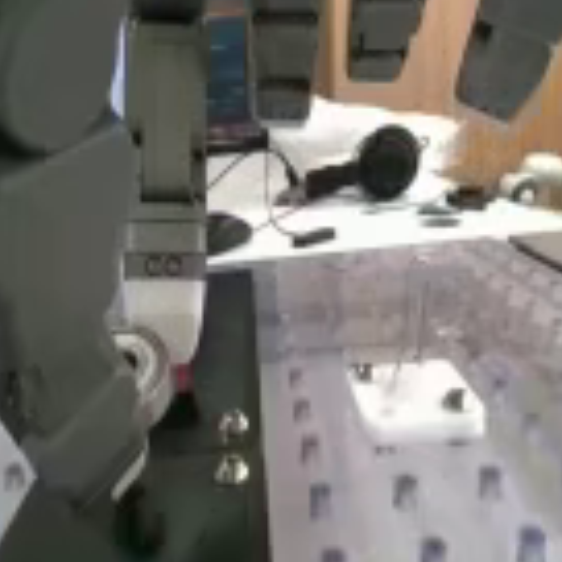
So which is further, the surface at (x=345, y=254) or the surface at (x=448, y=64)?
The surface at (x=448, y=64)

So which is further, the surface at (x=332, y=510) or the surface at (x=547, y=241)?
The surface at (x=547, y=241)

So which is further, the surface at (x=237, y=221) or the surface at (x=419, y=64)?
The surface at (x=419, y=64)

Compute the depth of the surface at (x=452, y=229) in camera coordinates. Round it. Don't use digits.
Seventy-seven centimetres

For the log: distance between the surface at (x=419, y=64) and the surface at (x=547, y=241)? Round it. Don't use digits.
Two hundred twenty-two centimetres

How far from the surface at (x=345, y=254) is the surface at (x=237, y=221)? Round it. Don't use digits.
Thirty-eight centimetres

